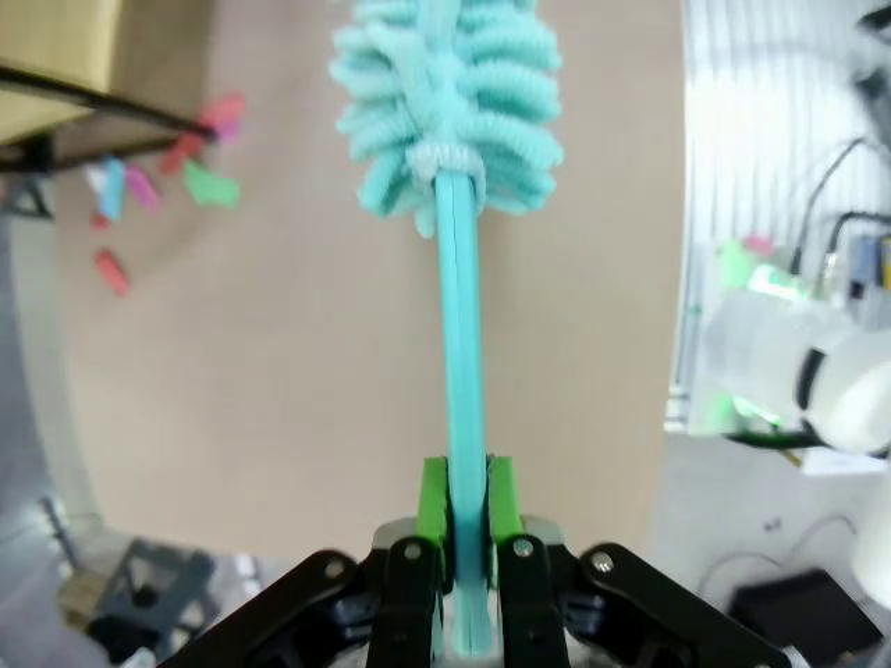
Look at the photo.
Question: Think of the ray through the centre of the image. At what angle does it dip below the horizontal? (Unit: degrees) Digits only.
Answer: 77

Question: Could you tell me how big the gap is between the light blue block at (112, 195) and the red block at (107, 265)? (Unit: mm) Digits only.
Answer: 28

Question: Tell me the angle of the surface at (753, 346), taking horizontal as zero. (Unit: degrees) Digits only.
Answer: 86

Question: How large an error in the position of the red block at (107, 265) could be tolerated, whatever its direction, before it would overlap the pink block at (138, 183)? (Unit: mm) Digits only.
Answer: 56

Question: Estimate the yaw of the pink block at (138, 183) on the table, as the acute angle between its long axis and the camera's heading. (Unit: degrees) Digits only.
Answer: 42

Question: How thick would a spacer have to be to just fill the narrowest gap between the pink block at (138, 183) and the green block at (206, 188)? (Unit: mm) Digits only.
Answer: 31

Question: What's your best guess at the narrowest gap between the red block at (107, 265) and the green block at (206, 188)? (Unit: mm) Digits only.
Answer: 102

